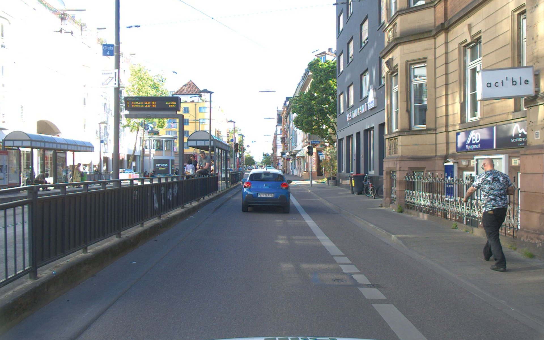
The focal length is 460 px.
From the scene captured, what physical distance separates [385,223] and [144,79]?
49.8 m

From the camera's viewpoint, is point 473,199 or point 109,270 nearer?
point 109,270

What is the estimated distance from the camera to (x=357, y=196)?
21.5 meters

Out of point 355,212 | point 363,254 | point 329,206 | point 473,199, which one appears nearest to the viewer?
point 473,199

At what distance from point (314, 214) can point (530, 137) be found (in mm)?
7946

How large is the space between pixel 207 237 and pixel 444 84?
8.68 m

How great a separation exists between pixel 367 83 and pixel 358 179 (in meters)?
5.23

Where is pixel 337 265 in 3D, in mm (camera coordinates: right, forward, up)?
(1011, 7598, -1559)

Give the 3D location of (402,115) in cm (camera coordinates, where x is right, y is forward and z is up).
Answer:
(425, 1539, 166)

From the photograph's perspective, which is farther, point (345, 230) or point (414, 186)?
point (414, 186)

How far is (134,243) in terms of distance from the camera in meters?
8.09

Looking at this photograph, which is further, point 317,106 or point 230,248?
point 317,106

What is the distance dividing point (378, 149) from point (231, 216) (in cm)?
1038

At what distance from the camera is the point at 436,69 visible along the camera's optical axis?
576 inches

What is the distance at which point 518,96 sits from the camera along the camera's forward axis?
796cm

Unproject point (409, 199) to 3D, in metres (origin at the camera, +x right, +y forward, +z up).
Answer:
(4.33, 14.90, -0.99)

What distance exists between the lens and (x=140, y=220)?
8962 millimetres

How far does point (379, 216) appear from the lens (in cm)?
1389

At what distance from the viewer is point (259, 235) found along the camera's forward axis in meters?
10.6

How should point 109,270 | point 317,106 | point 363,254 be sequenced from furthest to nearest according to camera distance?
point 317,106
point 363,254
point 109,270

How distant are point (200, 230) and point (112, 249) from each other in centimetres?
406

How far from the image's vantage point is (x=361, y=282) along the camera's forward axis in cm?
661

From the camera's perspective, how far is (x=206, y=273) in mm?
6963
